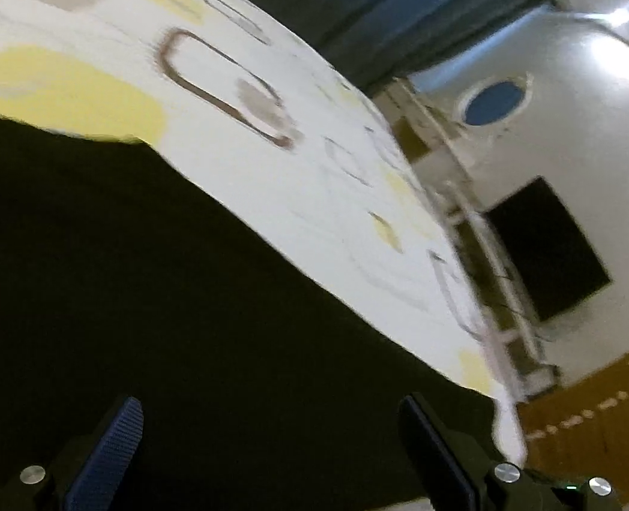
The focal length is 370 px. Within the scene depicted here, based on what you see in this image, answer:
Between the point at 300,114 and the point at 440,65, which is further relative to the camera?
the point at 440,65

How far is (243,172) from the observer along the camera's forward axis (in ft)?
1.235

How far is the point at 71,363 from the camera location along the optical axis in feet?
0.436

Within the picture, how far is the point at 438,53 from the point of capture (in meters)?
3.041

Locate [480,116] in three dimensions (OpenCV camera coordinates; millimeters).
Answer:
(1456, -1231, 2799)

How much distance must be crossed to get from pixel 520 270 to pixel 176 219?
6.923 ft

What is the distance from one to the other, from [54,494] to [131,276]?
14.7cm

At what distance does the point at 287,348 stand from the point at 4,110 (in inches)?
10.80

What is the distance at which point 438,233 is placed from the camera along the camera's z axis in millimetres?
1122

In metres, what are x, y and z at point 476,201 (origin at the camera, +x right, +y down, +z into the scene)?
(1.184, -0.412, 2.485)

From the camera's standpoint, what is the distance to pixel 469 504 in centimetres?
6.2

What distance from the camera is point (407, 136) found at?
2.709 metres

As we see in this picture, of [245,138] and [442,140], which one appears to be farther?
[442,140]

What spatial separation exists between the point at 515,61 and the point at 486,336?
304.8cm

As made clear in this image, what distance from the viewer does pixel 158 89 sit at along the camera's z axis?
340 millimetres

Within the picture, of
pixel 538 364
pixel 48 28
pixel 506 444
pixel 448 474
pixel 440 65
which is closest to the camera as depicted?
pixel 448 474

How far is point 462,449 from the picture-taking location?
0.080 meters

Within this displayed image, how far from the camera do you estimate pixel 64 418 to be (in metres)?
0.117

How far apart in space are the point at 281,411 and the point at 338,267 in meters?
0.222

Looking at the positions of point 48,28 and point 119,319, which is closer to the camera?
point 119,319

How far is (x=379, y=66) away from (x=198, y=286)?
349.3 centimetres

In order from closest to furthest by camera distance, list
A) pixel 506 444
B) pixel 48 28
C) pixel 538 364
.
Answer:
pixel 48 28, pixel 506 444, pixel 538 364

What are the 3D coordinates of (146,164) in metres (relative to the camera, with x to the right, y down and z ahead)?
(-0.117, -0.068, 0.237)
